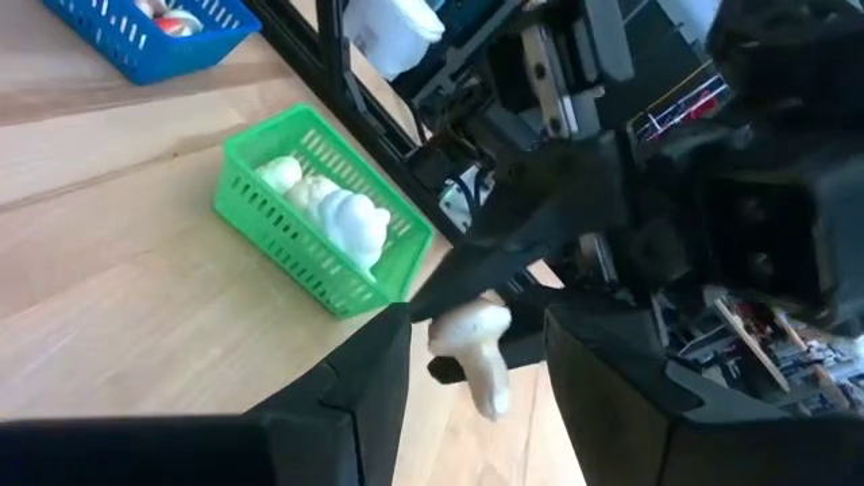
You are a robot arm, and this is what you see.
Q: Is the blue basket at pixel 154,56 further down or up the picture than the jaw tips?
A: Up
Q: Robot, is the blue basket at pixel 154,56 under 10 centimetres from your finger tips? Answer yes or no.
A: No
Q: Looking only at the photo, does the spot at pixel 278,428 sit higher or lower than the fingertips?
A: Lower
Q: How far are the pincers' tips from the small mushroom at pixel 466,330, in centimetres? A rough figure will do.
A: 4
